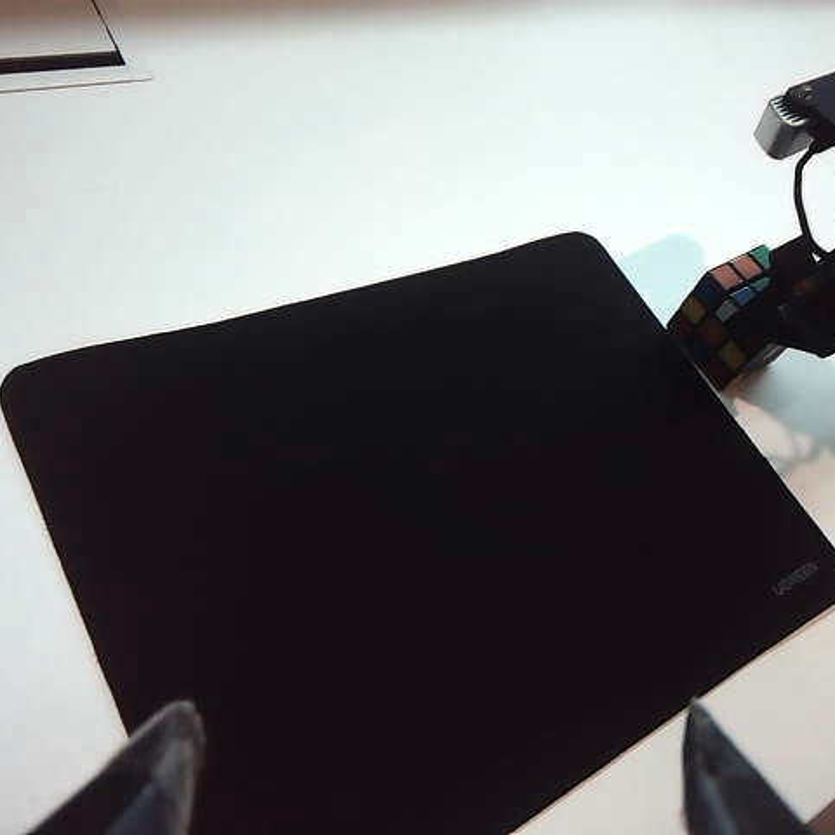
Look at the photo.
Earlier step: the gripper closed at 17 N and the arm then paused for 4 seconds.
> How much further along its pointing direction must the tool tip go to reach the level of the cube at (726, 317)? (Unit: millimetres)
The cube at (726, 317): 382 millimeters.
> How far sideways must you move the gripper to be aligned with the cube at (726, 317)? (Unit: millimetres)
Something like 133 millimeters to the right.
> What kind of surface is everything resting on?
A white, flat surface
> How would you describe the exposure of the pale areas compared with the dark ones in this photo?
The pale areas are very bright while the dark ones are nearly black, so the contrast is strong.
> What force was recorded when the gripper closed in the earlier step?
17 N
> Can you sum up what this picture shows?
A black mat lies on a white surface, with a colourful puzzle cube by its right edge next to a dark mechanical arm, and two gripper tips show at the bottom.
